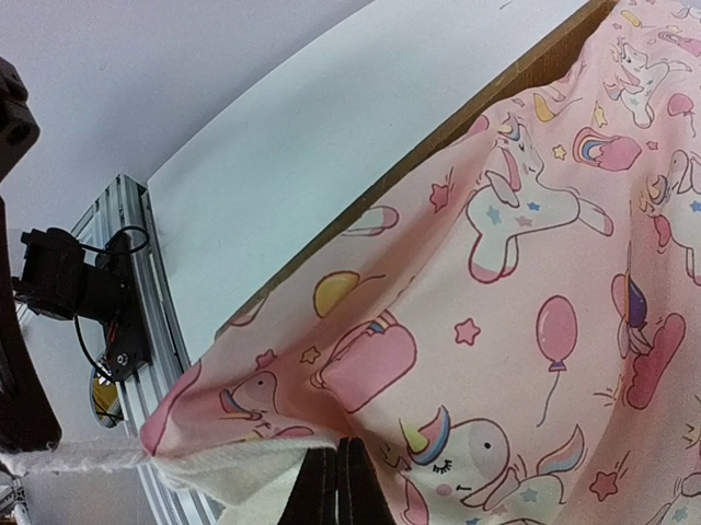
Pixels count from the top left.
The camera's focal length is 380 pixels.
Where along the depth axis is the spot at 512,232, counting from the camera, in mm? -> 111
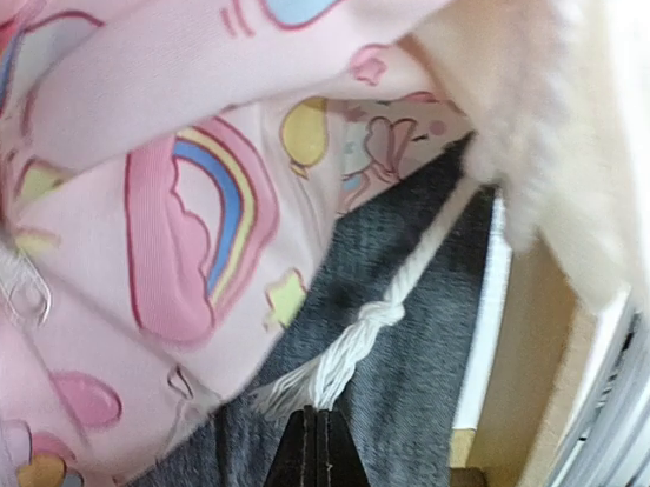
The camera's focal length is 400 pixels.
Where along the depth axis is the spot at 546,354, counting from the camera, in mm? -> 96
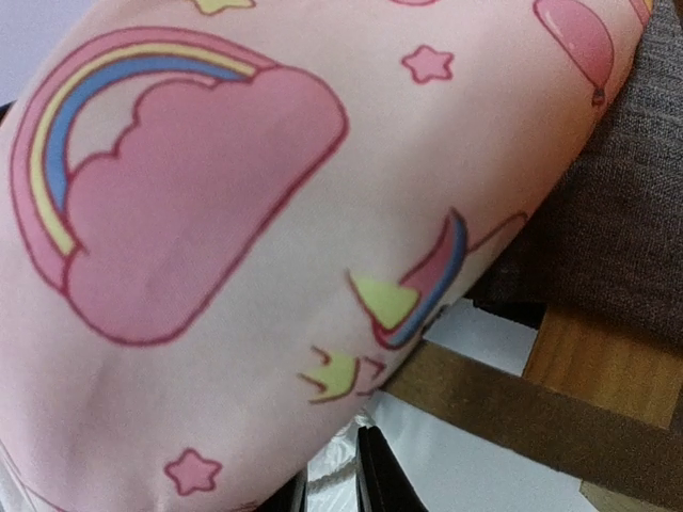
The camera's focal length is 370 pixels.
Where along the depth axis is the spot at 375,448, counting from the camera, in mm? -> 79
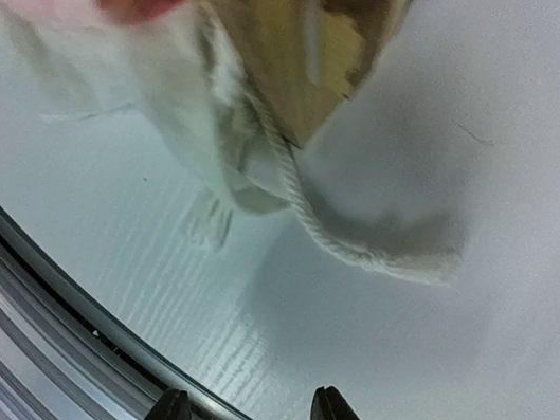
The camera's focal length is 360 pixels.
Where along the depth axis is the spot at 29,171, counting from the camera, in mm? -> 155
